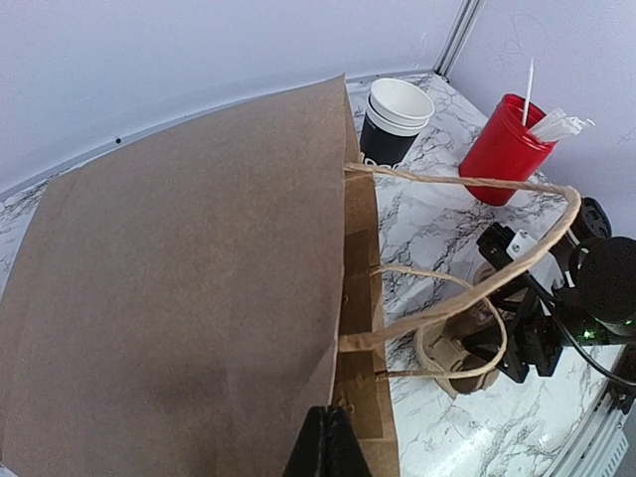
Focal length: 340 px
Q: Taking 45cm as the threshold, is point (354, 400) beyond it from the camera?
A: No
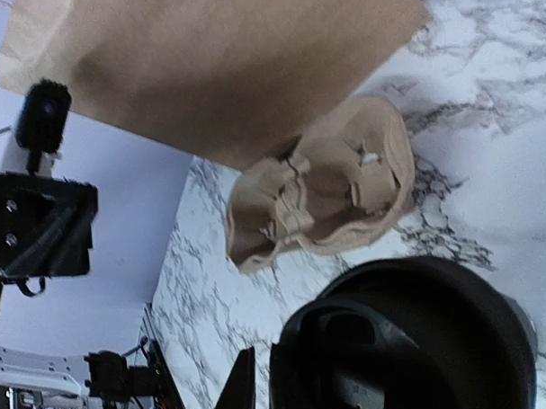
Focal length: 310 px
Q: Taking 100cm as the threshold, is point (158, 353) beyond it from the camera?
A: No
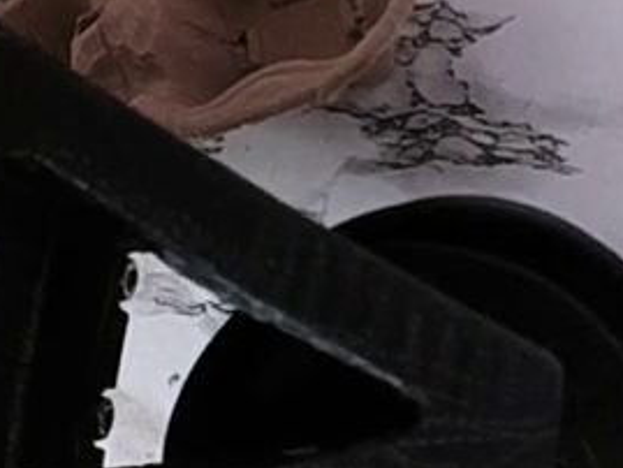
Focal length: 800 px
Q: Taking 8cm as the threshold, is point (536, 300) beyond it from the camera?
A: Yes
